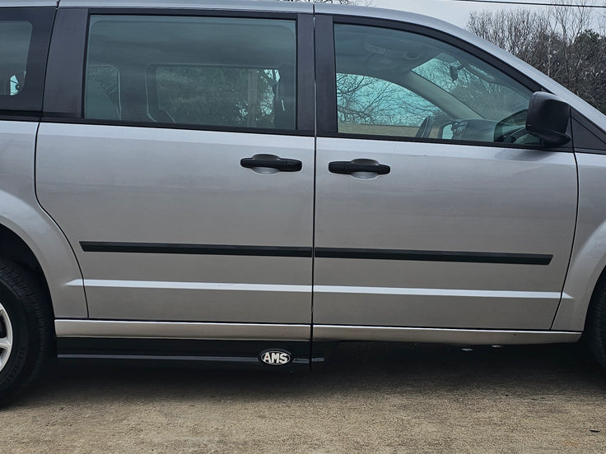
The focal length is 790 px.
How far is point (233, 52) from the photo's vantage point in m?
3.70

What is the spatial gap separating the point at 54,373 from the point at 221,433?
4.80 feet

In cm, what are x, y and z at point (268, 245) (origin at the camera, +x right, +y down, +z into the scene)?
(-16, 8, 354)

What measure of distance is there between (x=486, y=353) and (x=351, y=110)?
1.89 metres

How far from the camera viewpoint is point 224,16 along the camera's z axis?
3.75 meters

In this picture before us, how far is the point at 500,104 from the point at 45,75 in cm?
211

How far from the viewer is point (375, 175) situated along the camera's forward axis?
11.6 ft

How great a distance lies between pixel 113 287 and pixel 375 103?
1482mm

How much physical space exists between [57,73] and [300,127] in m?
1.14

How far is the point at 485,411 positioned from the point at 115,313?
1743 millimetres

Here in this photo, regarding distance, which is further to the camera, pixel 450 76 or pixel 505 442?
pixel 450 76

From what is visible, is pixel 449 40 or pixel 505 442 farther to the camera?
pixel 449 40

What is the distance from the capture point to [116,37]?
369cm

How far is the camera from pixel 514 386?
396 cm

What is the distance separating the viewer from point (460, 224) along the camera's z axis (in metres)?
3.54

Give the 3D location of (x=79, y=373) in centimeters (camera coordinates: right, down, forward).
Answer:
(-123, 81, 430)

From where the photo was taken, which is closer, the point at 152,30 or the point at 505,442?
the point at 505,442

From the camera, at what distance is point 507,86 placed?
3.74 meters

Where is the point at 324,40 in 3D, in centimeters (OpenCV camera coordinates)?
(10, -88, 373)

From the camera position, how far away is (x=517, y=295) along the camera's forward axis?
362 centimetres

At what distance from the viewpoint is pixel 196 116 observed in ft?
11.8
